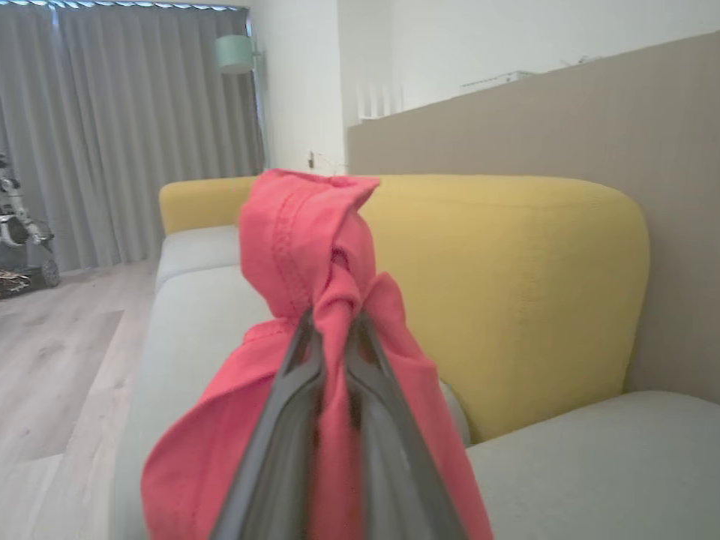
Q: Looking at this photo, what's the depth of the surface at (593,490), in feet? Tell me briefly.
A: Somewhere near 1.3ft.
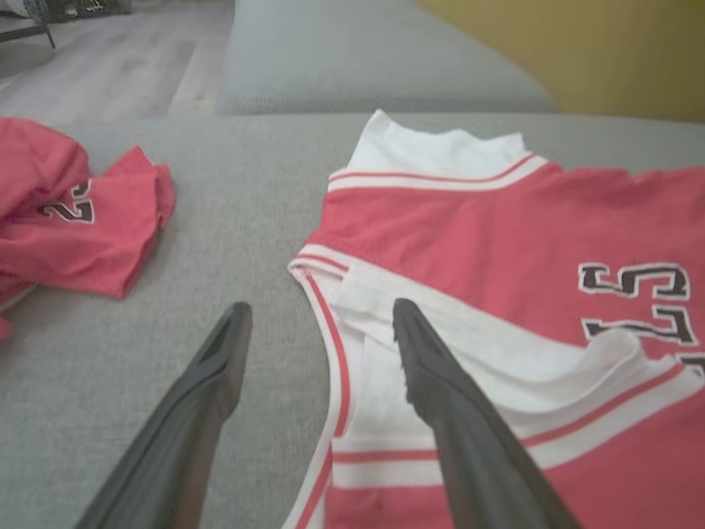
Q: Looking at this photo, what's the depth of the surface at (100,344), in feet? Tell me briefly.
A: Somewhere near 0.5ft.
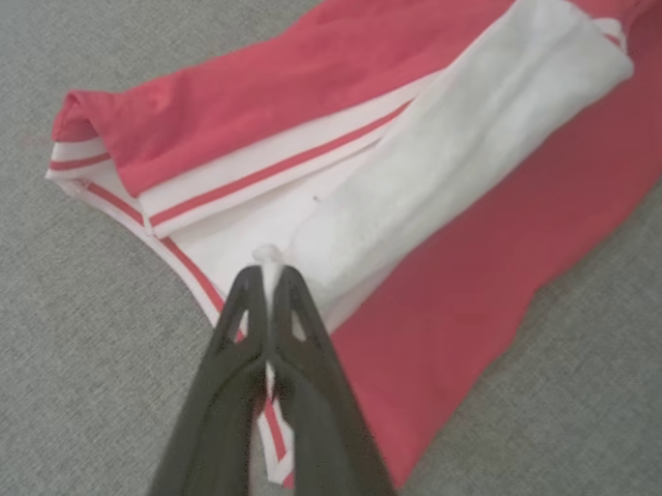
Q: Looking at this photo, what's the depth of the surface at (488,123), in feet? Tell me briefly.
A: Somewhere near 0.4ft.
